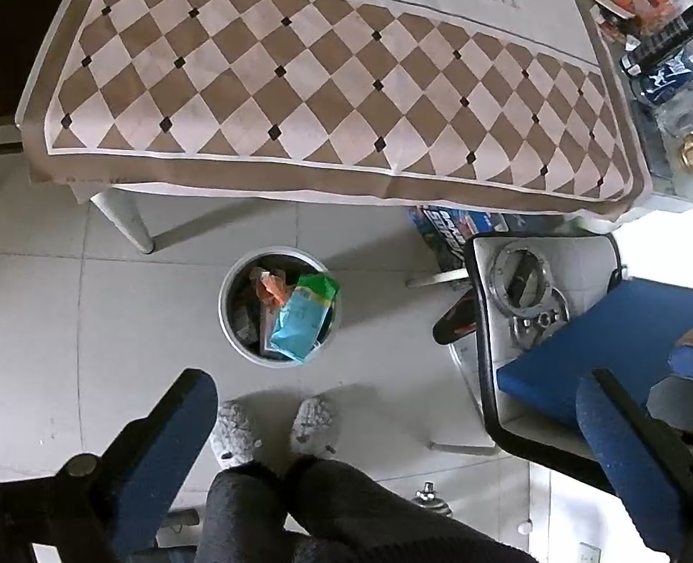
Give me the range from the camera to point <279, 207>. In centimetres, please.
119.9 cm
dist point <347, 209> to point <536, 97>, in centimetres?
74.5 cm
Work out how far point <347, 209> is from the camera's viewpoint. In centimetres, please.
125.1 cm
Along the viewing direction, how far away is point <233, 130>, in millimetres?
431 mm
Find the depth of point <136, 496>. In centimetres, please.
8.1 cm
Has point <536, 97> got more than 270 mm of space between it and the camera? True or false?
true
